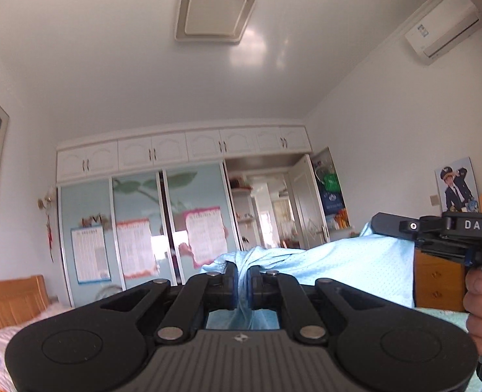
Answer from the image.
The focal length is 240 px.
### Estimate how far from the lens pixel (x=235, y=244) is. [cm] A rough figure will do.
Pixel (x=235, y=244) sits about 269 cm away.

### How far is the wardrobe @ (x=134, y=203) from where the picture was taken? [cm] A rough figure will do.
Looks like 250 cm.

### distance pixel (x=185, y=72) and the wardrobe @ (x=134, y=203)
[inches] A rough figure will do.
I'd say 58 in.

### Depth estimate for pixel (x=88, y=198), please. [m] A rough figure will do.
2.34 m.

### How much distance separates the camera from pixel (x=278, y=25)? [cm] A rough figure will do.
It's about 154 cm away.

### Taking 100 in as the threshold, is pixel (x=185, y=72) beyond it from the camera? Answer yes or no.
no

